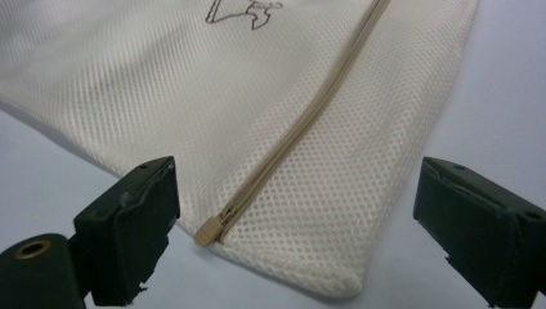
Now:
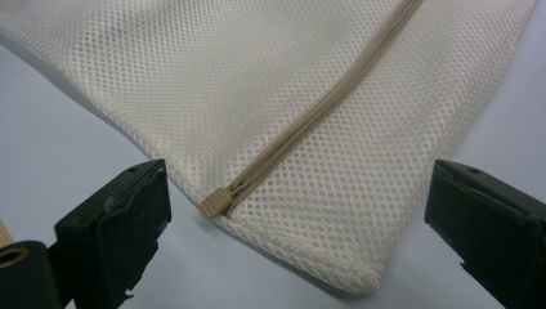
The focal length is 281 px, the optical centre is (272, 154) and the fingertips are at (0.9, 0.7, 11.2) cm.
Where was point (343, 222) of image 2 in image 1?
[324, 233]
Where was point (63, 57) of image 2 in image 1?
[59, 116]
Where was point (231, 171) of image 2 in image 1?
[220, 201]
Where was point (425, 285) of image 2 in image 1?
[404, 281]
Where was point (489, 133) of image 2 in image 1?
[448, 134]
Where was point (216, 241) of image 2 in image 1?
[213, 266]
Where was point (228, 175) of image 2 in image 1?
[217, 205]
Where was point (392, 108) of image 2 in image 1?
[358, 124]
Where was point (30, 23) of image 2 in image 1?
[26, 89]
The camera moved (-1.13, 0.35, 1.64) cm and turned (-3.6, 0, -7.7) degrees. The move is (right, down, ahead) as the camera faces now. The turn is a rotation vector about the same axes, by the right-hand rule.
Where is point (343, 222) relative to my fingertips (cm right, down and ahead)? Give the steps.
In image 1: (324, 233)
Lens distortion: small
Without the rotation = (324, 233) rotated by (3.6, 0, 7.7) degrees = (313, 220)
Parallax in x = 313 - 343 = -30 px
Pixels from centre = 313 - 272 = 41 px
Depth = (focal length * move right - pixels from centre * move ahead) / parallax = (281 * (-1.13) - 41 * 1.64) / (-30) = (-317.53 - 67.24) / (-30) = -384.77 / (-30) = 12.8 cm
Right of the camera = (x - centre x) * depth / focal length = (343 - 272) * 12.8 / 281 = 3.2 cm
Down from the camera = (y - centre y) * depth / focal length = (222 - 154) * 12.8 / 281 = 3.1 cm
Offset = (right, down, depth) - fingertips = (3.2, 3.1, 12.8) - (0.9, 0.7, 11.2) = (2.3, 2.4, 1.6) cm
If I closed now, would that point be between the fingertips? no
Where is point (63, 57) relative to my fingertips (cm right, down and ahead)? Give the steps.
In image 1: (59, 116)
Lens distortion: small, but the point shifts too little to triangulate reliably
Depth: about 19.4 cm
Right of the camera: about -14.6 cm
Down from the camera: about -6.8 cm
Offset = (right, down, depth) - fingertips = (-14.6, -6.8, 19.4) - (0.9, 0.7, 11.2) = (-15.5, -7.5, 8.2) cm
If I closed now, would that point be between the fingertips? no
